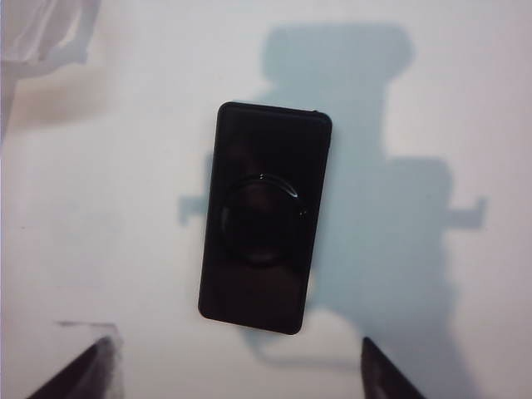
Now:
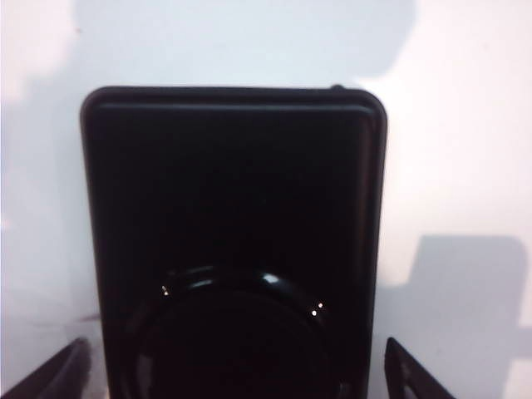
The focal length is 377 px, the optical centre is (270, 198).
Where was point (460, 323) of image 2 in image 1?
[364, 223]
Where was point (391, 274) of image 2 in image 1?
[334, 195]
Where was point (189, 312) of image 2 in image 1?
[247, 190]
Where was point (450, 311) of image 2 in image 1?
[359, 216]
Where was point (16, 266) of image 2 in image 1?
[175, 170]
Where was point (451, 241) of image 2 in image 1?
[361, 183]
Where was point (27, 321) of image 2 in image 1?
[173, 196]
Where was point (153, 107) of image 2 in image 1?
[246, 109]
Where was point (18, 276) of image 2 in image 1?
[175, 175]
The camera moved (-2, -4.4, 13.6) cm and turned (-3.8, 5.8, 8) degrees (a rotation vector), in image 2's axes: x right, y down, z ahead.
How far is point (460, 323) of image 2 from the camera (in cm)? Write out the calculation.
Match in image 1: (364, 223)
Lens distortion: small
Without the rotation = (364, 223) rotated by (3.8, -5.8, -8) degrees = (325, 187)
Shift in y = 187 - 323 = -136 px
Pixels from centre = 187 - 198 = -11 px
Depth = (focal length * move down - pixels from centre * move ahead) / shift = (377 * (-4.4) - (-11) * 13.6) / (-136) = (-1658.8 - (-149.6)) / (-136) = -1509.2 / (-136) = 11.1 cm
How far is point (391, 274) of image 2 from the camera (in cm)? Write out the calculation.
Match in image 1: (334, 195)
Lens distortion: small
Without the rotation = (334, 195) rotated by (3.8, -5.8, -8) degrees = (293, 164)
Shift in y = 164 - 274 = -110 px
Pixels from centre = 164 - 198 = -34 px
Depth = (focal length * move down - pixels from centre * move ahead) / shift = (377 * (-4.4) - (-34) * 13.6) / (-110) = (-1658.8 - (-462.4)) / (-110) = -1196.4 / (-110) = 10.9 cm
